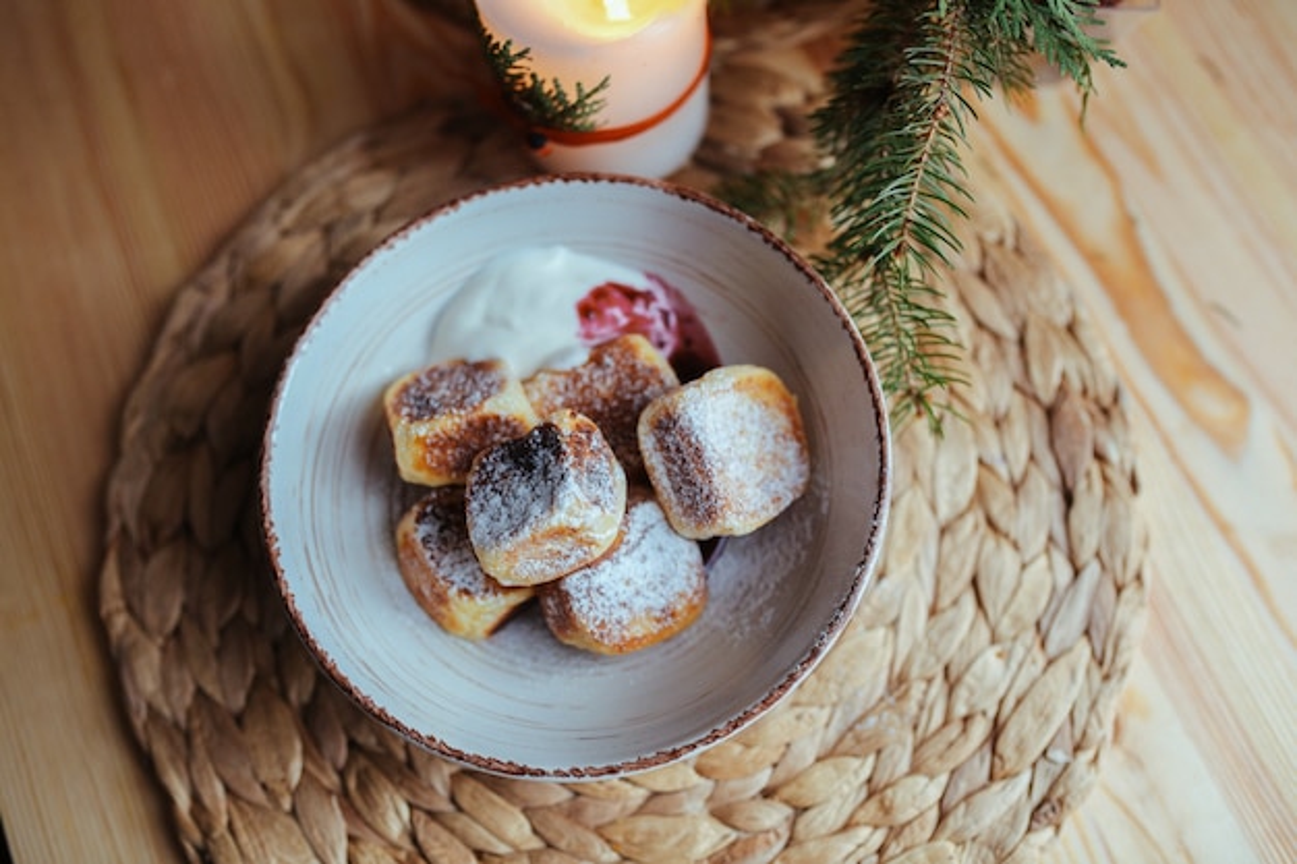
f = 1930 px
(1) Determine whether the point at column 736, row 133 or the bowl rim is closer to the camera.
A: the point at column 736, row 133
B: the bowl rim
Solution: B
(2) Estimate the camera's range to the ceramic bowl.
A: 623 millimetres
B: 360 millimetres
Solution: A
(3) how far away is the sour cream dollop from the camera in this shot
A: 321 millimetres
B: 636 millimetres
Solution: B
